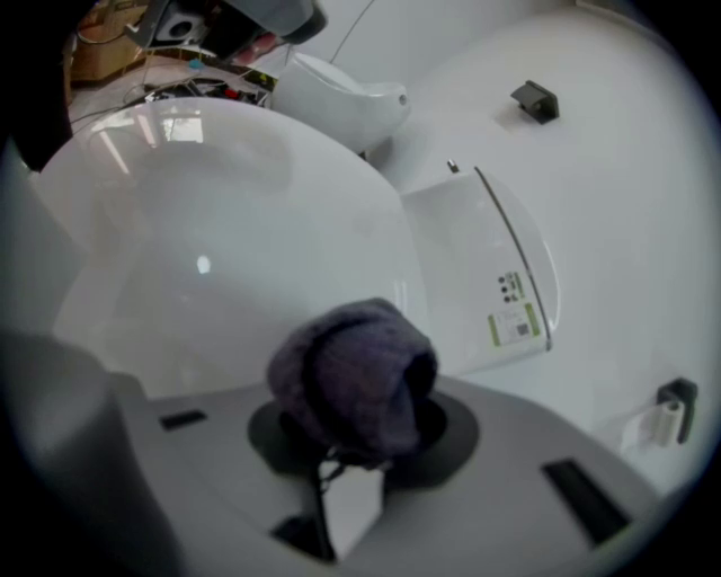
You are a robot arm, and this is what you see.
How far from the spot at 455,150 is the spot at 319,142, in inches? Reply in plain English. The spot at 319,142 and the spot at 455,150 sit about 31.2 in from each other.
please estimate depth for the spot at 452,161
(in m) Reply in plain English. The range from the camera to the spot at 452,161 is 0.287 m.
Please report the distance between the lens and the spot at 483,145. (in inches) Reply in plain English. The camera is separated from the spot at 483,145 by 20.2 in.
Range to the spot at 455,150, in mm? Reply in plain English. Along the camera's viewing axis, the spot at 455,150 is 619 mm out.
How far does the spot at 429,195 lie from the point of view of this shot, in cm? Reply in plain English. The distance between the lens and the spot at 429,195 is 31.8 cm.
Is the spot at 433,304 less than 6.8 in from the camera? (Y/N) N.
